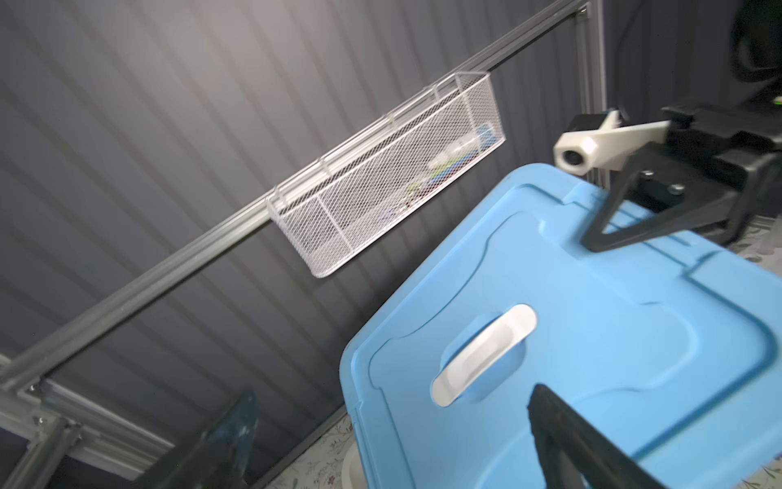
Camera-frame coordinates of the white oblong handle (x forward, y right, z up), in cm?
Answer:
(22.9, 10.3, -6.3)
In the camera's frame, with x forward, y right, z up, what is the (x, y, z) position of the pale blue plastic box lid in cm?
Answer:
(17.0, 16.2, -5.6)
